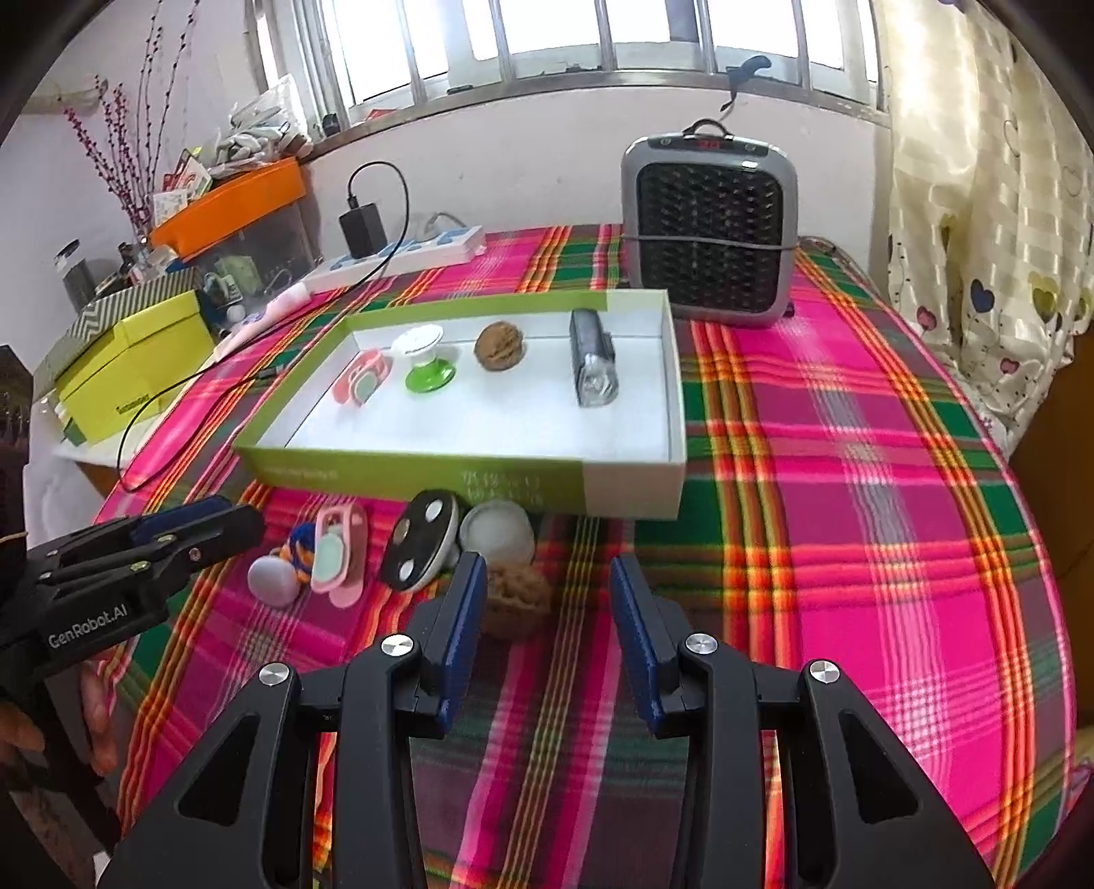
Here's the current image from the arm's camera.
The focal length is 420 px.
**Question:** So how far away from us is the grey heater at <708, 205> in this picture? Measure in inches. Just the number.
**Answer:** 8.2

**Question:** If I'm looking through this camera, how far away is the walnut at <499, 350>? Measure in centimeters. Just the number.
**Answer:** 24.5

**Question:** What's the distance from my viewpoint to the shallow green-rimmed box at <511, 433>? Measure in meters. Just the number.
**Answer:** 0.219

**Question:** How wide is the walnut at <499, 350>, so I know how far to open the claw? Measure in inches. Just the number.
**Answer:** 1.1

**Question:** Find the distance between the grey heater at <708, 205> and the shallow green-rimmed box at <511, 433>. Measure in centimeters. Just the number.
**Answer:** 18.4

